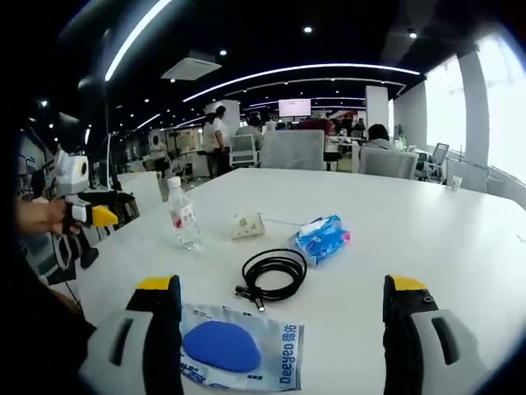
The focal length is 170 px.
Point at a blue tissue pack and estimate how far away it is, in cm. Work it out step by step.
Pixel: (322, 239)
Opposite edges: (310, 222), (333, 253)
Size in pixels = √((333 - 310)² + (253 - 222)²) = 39 px
Real size ≈ 8.1 cm
Distance = focal length · real size / size in pixels = 170 · 8.1 / 39 = 35.3 cm
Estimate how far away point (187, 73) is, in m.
2.690
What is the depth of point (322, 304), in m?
0.244
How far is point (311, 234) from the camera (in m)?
0.346
